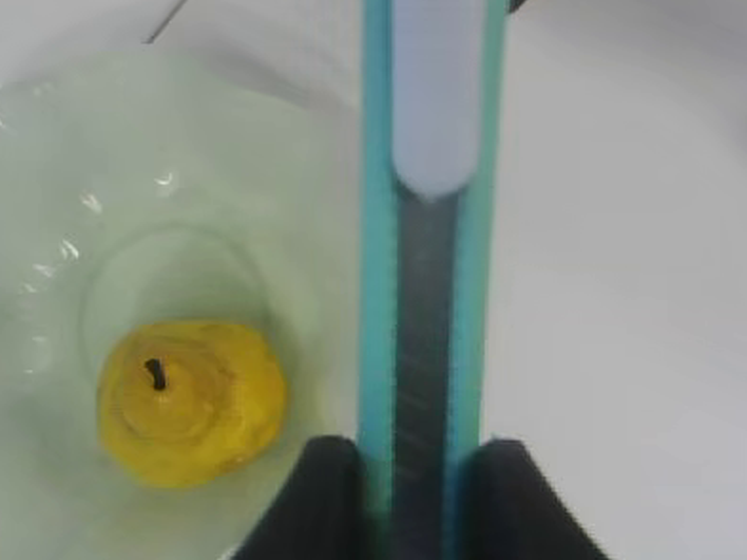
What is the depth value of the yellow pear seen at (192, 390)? 33.4 cm
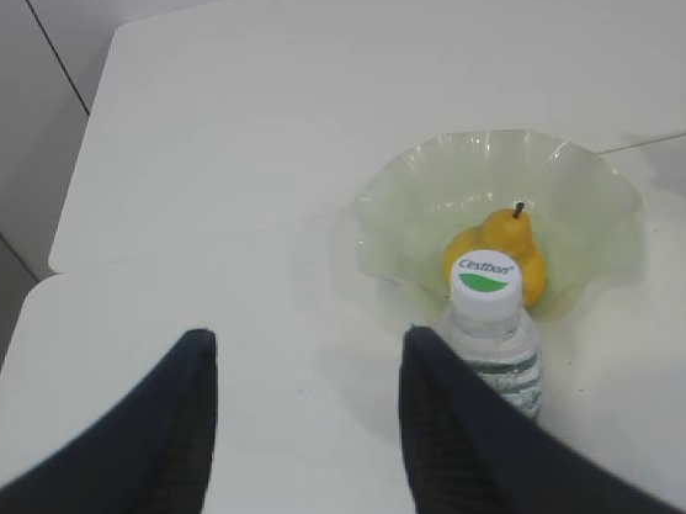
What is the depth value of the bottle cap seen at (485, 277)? 28.3 cm
